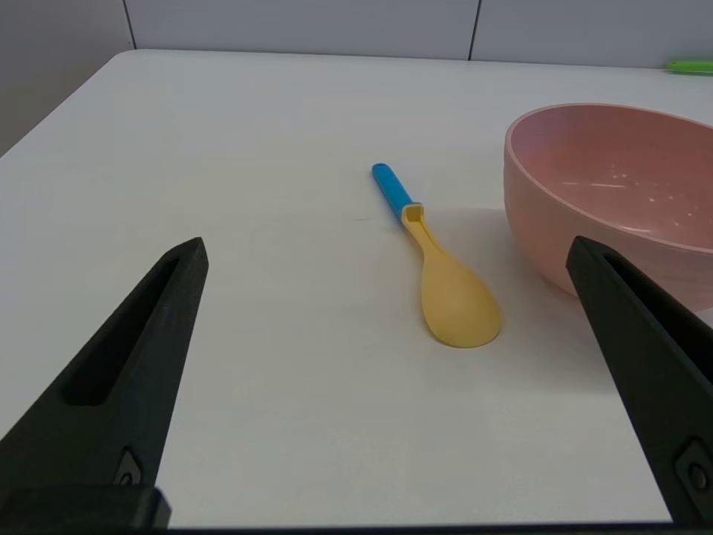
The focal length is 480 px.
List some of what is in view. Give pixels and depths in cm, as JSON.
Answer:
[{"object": "pink bowl", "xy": [656, 201], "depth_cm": 30.2}, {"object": "whole spoon", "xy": [437, 263], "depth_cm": 28.0}]

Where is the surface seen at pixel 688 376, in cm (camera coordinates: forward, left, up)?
(7.7, -5.4, -1.8)

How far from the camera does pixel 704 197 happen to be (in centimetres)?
28.4

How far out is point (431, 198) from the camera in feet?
1.133

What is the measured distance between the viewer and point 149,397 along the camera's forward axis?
8.3 cm

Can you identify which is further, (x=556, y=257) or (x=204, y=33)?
(x=204, y=33)

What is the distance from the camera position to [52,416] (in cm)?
7.0

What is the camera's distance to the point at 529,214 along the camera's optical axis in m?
0.236

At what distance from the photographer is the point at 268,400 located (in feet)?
0.700

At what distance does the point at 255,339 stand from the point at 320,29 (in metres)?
0.449

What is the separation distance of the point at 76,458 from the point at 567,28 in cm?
65.4

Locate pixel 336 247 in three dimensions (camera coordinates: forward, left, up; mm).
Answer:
(299, 13, 12)

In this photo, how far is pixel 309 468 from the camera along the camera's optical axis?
0.625 feet

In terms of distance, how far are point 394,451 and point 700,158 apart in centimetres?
25.2

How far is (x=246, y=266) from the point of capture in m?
0.282

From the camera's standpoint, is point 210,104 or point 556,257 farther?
point 210,104

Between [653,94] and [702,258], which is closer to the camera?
[702,258]

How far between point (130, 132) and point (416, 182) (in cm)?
24.7
